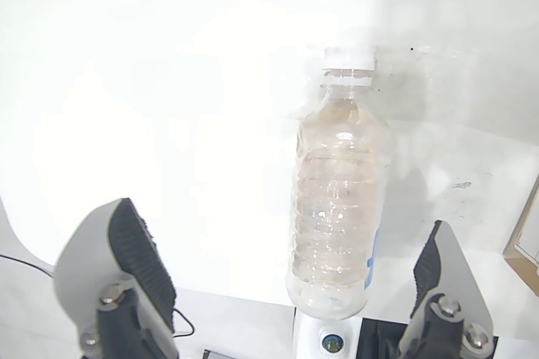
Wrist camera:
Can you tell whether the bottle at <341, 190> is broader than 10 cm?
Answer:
No
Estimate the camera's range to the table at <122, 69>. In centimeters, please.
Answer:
21.6 cm
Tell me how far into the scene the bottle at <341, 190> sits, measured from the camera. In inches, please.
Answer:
7.0 in
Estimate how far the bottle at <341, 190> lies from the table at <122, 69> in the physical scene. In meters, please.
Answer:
0.190 m
